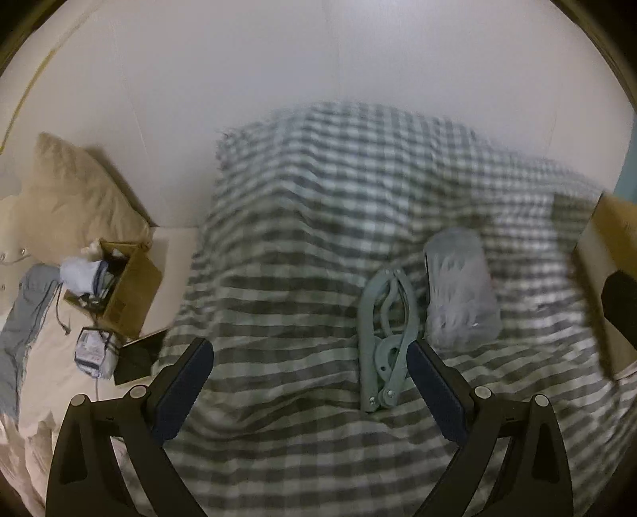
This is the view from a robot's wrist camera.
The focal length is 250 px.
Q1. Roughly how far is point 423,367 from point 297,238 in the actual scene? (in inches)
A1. Straight-line distance, point 423,367 to point 297,238: 4.5 inches.

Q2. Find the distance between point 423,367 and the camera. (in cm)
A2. The distance from the camera to point 423,367 is 8.7 centimetres.

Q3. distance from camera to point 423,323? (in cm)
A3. The camera sees point 423,323 at a depth of 17.7 centimetres.

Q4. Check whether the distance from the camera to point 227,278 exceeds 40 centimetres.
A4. No.

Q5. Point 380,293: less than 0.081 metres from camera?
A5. No.

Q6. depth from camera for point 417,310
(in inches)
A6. In this image, the depth of point 417,310 is roughly 7.2 inches.

